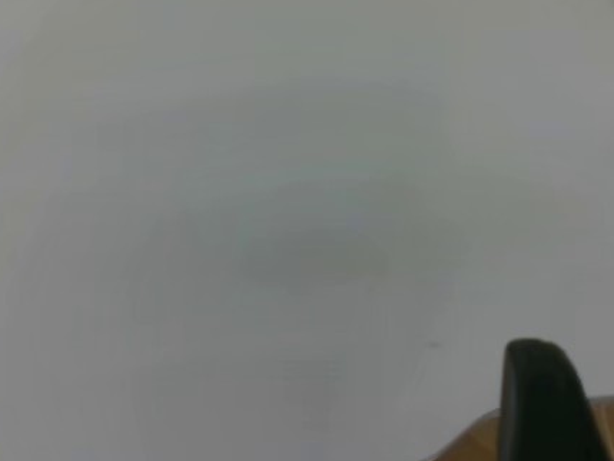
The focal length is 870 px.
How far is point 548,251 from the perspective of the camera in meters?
0.46

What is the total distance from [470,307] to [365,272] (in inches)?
2.22

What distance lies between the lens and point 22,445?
0.42 m

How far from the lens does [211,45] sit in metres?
0.50

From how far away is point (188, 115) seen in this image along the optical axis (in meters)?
0.49

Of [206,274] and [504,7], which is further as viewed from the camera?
[504,7]

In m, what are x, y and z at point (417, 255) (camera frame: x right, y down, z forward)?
(0.058, 0.013, 0.457)

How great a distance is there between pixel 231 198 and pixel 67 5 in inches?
6.09

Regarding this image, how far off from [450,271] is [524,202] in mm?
59

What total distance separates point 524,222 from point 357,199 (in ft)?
0.30

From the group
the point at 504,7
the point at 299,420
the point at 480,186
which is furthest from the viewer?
the point at 504,7

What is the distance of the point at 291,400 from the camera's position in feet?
1.41

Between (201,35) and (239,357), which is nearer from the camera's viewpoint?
(239,357)

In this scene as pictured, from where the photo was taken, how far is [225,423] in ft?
1.39

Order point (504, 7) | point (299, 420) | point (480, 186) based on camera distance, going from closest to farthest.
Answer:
point (299, 420) < point (480, 186) < point (504, 7)

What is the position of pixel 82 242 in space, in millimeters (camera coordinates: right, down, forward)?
(-114, 6, 457)

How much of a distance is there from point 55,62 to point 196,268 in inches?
5.81

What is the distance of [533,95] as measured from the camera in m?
0.49

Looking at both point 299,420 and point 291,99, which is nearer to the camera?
point 299,420

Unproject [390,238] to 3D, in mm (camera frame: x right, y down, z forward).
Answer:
(44, 4, 460)

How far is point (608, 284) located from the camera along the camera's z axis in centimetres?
45.2

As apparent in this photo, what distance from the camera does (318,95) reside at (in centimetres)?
49.2

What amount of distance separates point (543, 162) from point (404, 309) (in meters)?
0.12
